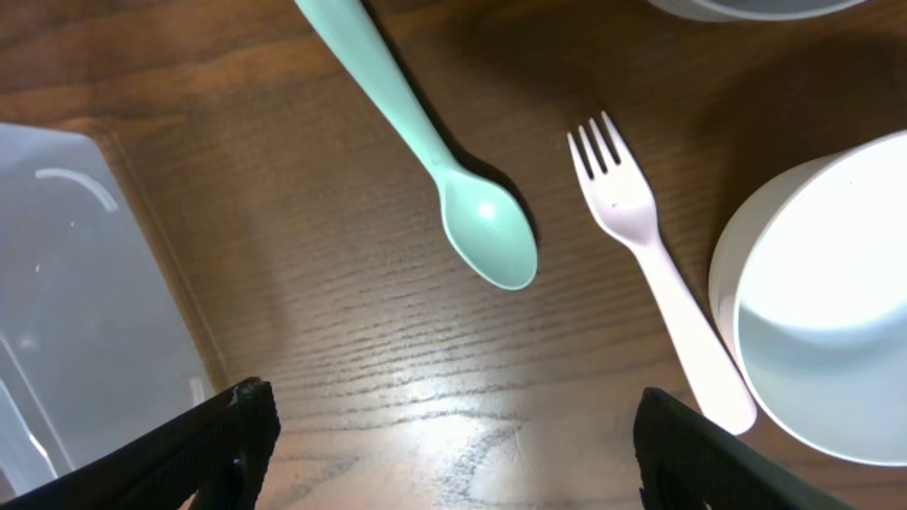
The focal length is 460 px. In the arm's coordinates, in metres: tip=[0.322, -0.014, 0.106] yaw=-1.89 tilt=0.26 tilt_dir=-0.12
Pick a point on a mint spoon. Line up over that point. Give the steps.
Mint spoon: pixel (486, 224)
Where the gripper would land: (464, 284)
Gap right in the picture ≈ 0.010 m
Gap up in the picture ≈ 0.028 m
Picture right, in the arm's axes = (cos(yaw), sin(yaw)) = (cos(-1.89), sin(-1.89)) = (-0.314, -0.949)
Picture up, in the arm's axes = (-sin(yaw), cos(yaw)) = (0.949, -0.314)
Move = gap right × picture right + gap up × picture up = 0.010 × (-0.314, -0.949) + 0.028 × (0.949, -0.314) = (0.023, -0.018) m
Goal = tip + move = (0.322, -0.014) + (0.023, -0.018) = (0.345, -0.032) m
Length of the move = √(0.023² + (-0.018)²) = 0.029 m
Lined up to begin with (within 0.02 m)? 0.029 ≥ 0.02, so no
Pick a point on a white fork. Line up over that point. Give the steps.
White fork: pixel (615, 186)
Where the gripper would land: (464, 284)
Gap right in the picture ≈ 0.064 m
Gap up in the picture ≈ 0.045 m
Picture right, in the arm's axes = (cos(yaw), sin(yaw)) = (cos(-1.89), sin(-1.89)) = (-0.314, -0.949)
Picture up, in the arm's axes = (-sin(yaw), cos(yaw)) = (0.949, -0.314)
Move = gap right × picture right + gap up × picture up = 0.064 × (-0.314, -0.949) + 0.045 × (0.949, -0.314) = (0.023, -0.075) m
Goal = tip + move = (0.322, -0.014) + (0.023, -0.075) = (0.345, -0.089) m
Length of the move = √(0.023² + (-0.075)²) = 0.078 m
Lined up to begin with (within 0.02 m)? 0.078 ≥ 0.02, so no
